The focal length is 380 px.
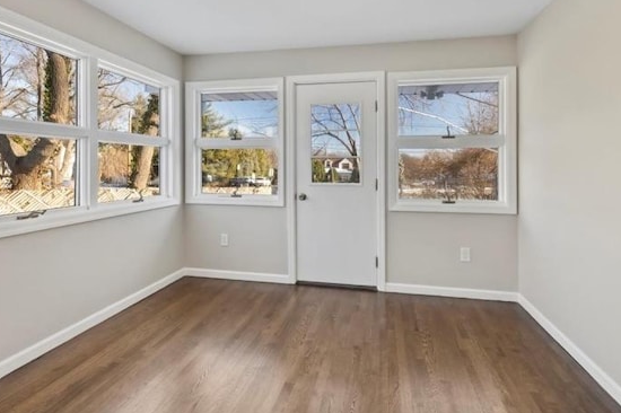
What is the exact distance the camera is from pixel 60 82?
272cm

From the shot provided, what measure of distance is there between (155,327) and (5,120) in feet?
5.36

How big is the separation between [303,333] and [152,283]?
1.69 m

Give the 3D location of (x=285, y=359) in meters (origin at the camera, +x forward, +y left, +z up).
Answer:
(2.37, 0.16, -0.95)

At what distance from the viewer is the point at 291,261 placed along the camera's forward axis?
384 centimetres

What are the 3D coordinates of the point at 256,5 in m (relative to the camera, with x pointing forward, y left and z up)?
(2.75, 0.38, 1.44)

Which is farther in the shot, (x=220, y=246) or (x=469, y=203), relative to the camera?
(x=220, y=246)

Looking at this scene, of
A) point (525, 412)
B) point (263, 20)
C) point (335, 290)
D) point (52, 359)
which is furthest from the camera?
point (335, 290)

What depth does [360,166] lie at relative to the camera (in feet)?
11.9

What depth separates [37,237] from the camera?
248 centimetres

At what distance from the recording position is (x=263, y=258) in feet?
12.9

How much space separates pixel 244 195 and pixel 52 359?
2.10 meters

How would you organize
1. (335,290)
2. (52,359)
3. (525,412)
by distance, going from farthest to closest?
(335,290)
(52,359)
(525,412)

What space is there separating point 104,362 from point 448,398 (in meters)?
2.01

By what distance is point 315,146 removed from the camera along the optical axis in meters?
3.75

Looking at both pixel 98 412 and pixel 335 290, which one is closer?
pixel 98 412

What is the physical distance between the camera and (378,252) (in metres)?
3.62

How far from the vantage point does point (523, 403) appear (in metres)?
1.87

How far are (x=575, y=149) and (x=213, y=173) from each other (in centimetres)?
320

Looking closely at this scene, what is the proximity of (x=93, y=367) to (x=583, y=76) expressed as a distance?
11.1 feet

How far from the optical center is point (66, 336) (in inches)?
104

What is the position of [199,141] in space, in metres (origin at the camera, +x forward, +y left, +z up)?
(4.05, 1.16, 0.68)

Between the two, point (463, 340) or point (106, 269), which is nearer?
point (463, 340)
